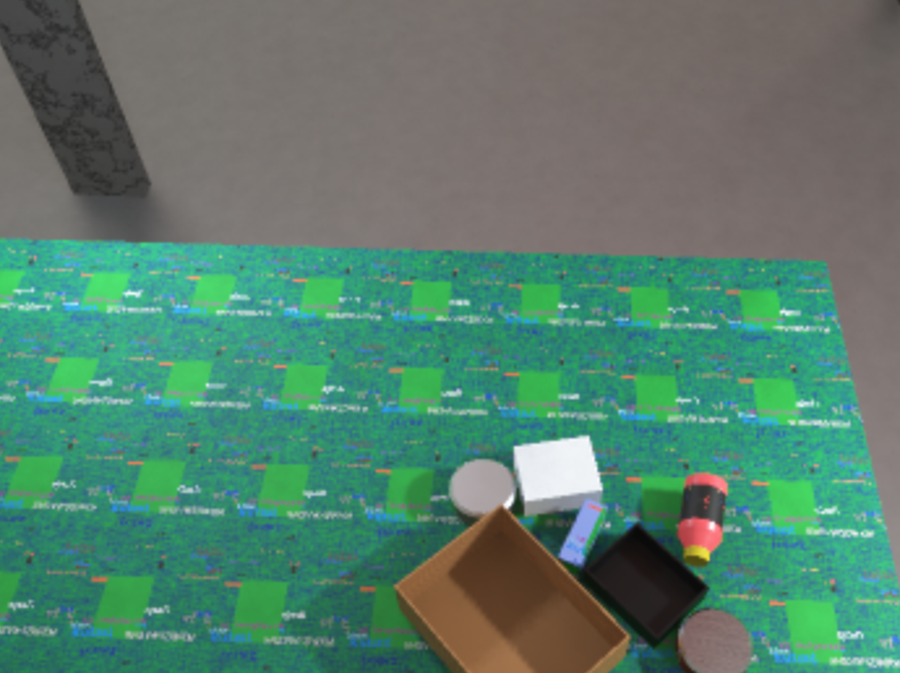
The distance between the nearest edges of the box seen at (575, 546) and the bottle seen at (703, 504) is 0.091 metres.
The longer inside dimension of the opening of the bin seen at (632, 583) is 0.110 metres.
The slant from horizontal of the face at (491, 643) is 0°.
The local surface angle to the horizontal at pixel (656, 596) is 0°.
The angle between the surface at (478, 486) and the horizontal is 0°.
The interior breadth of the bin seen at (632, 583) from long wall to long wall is 0.087 metres.
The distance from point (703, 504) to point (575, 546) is 0.166 metres.
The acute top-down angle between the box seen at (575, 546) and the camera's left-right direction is 63°.
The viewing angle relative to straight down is 38°.
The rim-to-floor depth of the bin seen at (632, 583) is 0.030 metres.
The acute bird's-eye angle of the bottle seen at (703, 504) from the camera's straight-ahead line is 19°.
